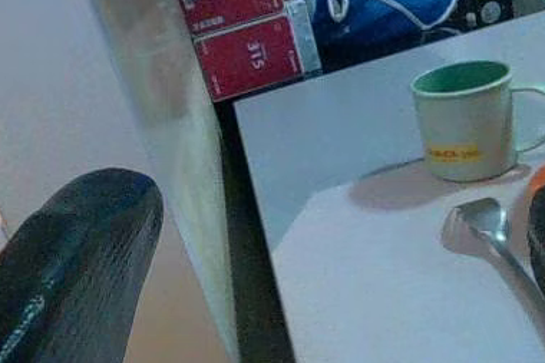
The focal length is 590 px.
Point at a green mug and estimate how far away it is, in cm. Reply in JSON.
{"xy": [466, 118], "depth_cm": 45.5}
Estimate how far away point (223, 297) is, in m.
0.438
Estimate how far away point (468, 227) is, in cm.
43.2
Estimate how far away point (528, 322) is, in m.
0.336
